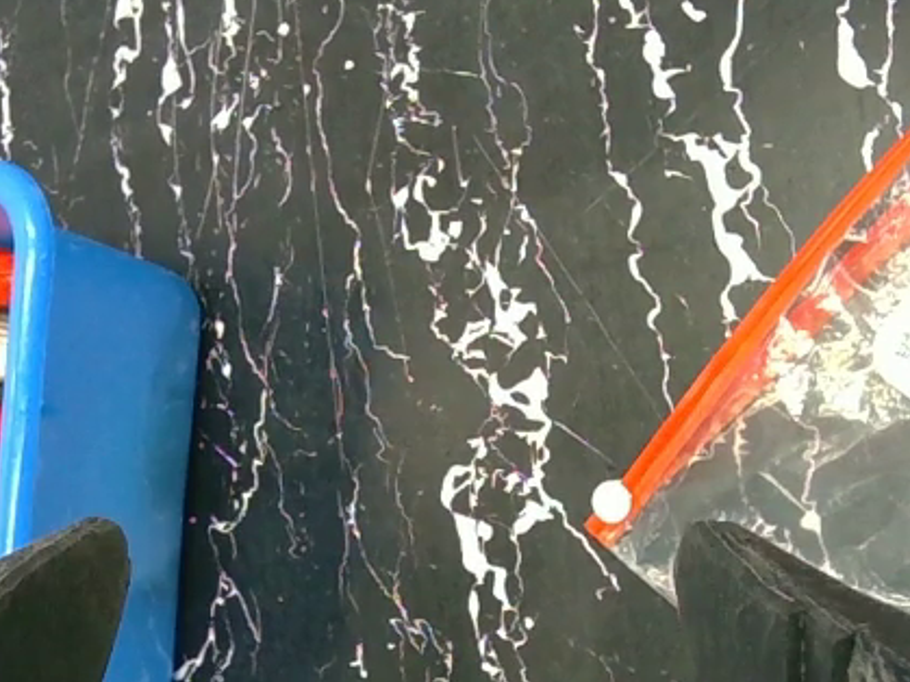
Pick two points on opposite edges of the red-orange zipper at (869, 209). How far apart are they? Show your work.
True size ~ 2.5 cm
Opposite edges: (851, 191), (904, 243)
Size in pixels = sqrt((904 - 851)**2 + (243 - 191)**2) = 74 px
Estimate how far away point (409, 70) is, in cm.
43.0
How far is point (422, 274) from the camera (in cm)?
42.6
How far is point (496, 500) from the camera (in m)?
0.406
